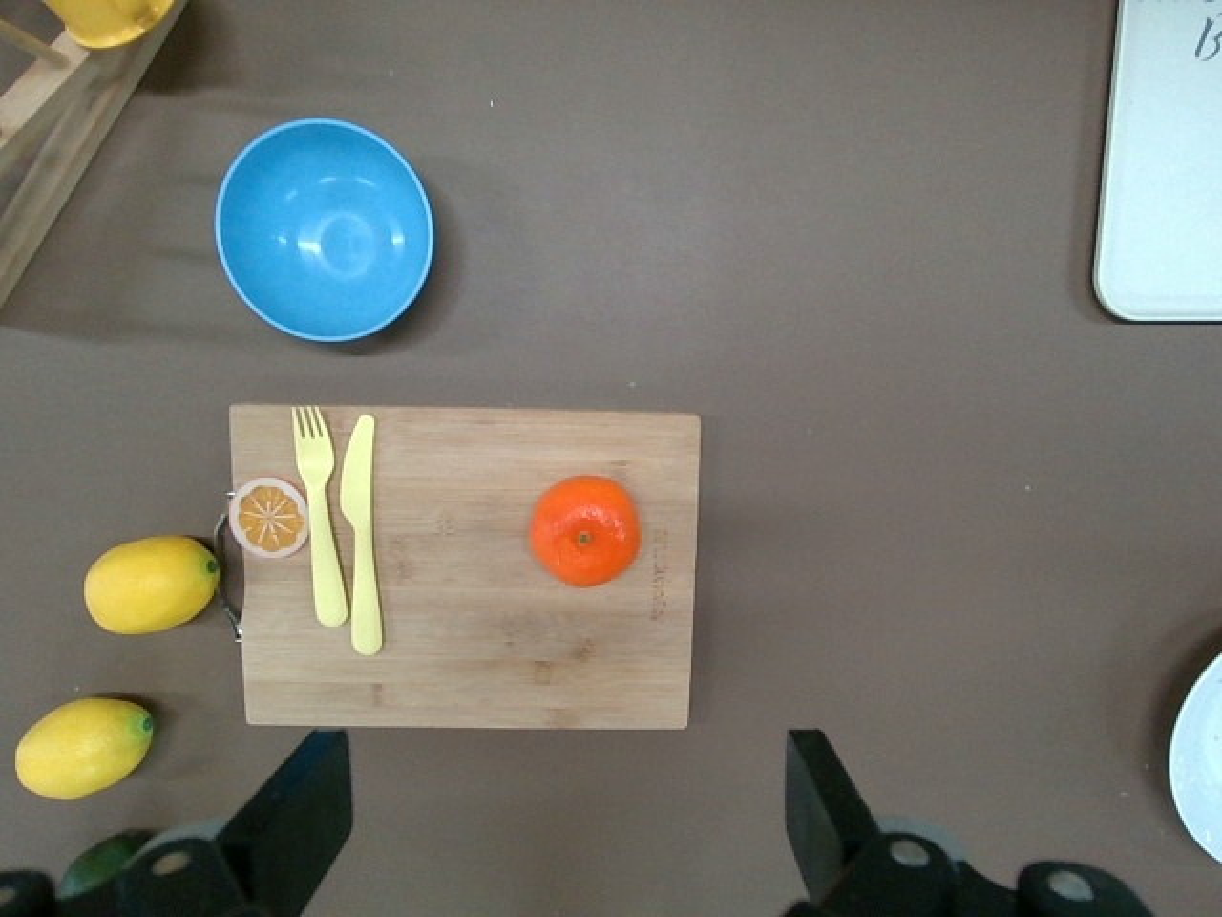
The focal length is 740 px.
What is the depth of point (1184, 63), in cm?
51.2
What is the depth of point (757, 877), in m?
0.591
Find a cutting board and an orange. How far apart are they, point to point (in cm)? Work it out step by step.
Cutting board: at (493, 644), depth ≈ 54.4 cm
Orange: at (583, 524), depth ≈ 47.4 cm
Offset in the image plane ≈ 11.7 cm
Depth offset = 54.4 − 47.4 = 7.0 cm
Distance = √(offset in the image plane² + depth offset²) = √(11.7² + 7.0²) = 13.6 cm
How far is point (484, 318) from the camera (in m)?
0.523
